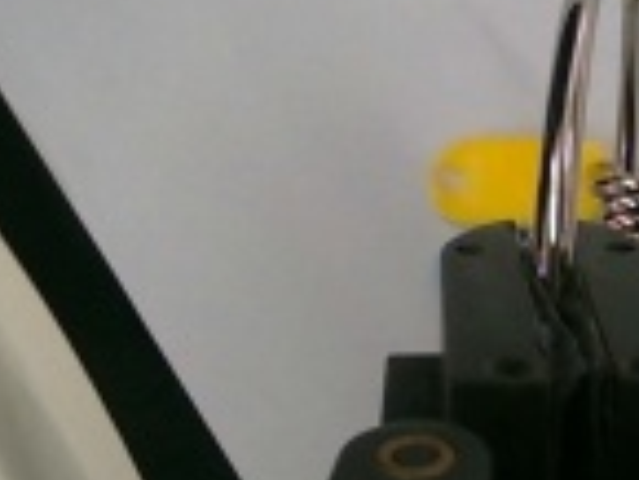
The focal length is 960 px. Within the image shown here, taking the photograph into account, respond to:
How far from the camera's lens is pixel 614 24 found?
0.726 ft

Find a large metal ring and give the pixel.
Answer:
[575,81]

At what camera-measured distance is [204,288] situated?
0.28 meters

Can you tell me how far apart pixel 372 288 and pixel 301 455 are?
0.162 feet

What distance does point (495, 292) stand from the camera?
0.10m

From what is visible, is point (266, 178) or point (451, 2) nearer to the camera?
point (451, 2)

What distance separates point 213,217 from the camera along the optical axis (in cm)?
27.4

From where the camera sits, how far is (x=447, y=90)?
242mm

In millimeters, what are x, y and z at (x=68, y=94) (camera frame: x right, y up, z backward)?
(-74, 43, -300)

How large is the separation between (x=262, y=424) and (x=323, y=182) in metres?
0.07

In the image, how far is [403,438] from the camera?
2.95 inches

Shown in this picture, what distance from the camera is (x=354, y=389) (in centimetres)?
25.2

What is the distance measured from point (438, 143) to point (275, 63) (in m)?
0.05

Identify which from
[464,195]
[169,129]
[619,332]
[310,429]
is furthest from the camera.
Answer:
[169,129]

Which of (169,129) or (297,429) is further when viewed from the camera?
(169,129)

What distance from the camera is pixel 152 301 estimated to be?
283mm

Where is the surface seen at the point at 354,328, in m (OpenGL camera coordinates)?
(0.010, -0.023, -0.253)

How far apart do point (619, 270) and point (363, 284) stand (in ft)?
0.49
